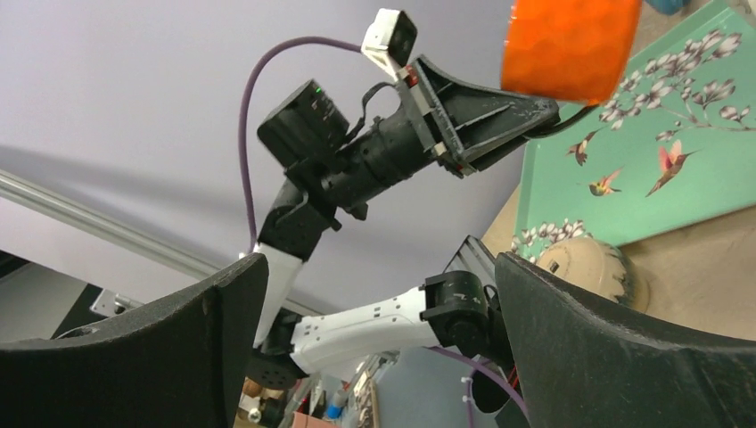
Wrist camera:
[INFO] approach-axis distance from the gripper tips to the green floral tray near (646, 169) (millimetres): 253
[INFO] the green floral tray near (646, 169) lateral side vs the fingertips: right
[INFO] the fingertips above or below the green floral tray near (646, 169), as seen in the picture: below
